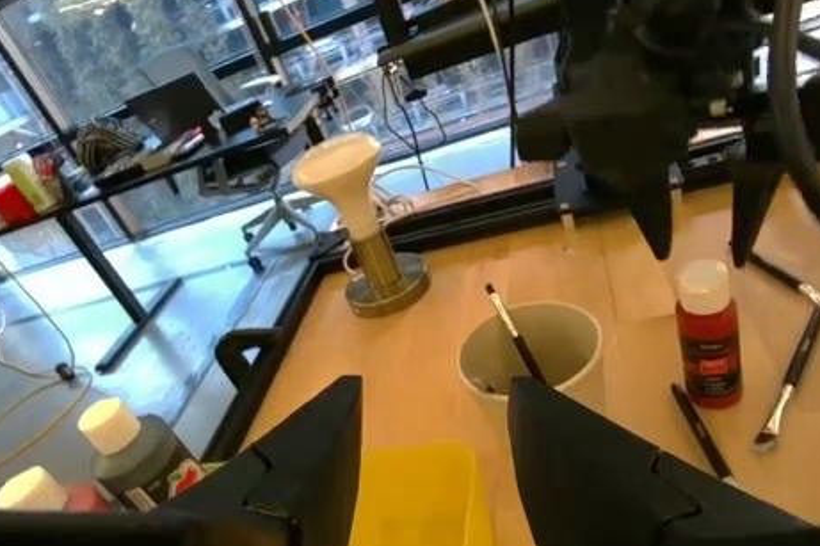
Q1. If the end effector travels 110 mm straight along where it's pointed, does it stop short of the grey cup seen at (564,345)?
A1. Yes

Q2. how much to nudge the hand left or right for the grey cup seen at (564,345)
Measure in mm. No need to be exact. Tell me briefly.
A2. Maybe 102 mm right.

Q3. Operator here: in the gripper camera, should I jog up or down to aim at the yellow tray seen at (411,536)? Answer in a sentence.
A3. I'd say down.

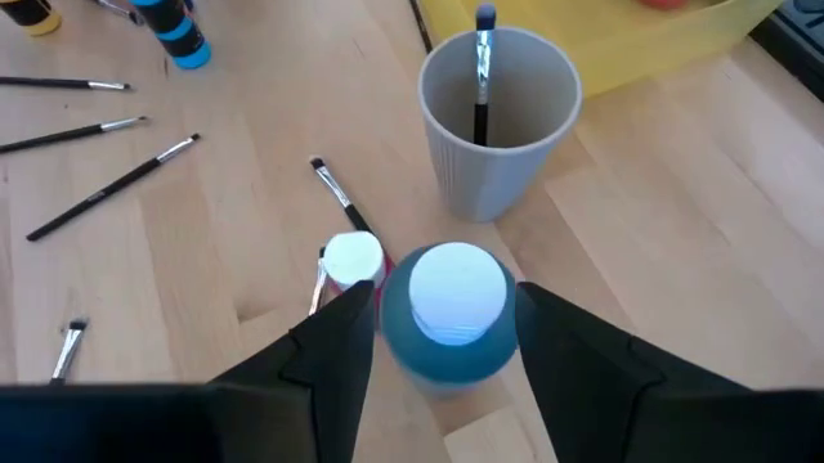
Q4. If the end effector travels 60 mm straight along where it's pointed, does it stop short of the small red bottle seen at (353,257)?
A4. Yes

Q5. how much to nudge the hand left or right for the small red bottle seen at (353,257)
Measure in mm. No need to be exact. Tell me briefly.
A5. Maybe 36 mm left.

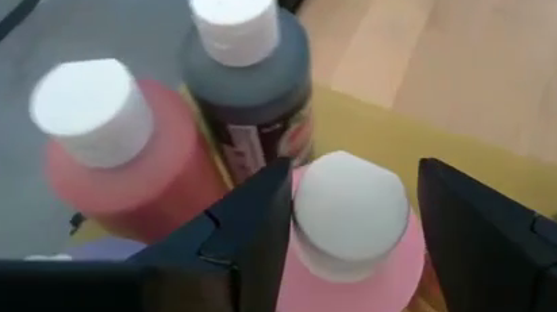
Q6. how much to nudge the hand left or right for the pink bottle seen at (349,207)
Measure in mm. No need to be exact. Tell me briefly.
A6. Maybe 3 mm left.

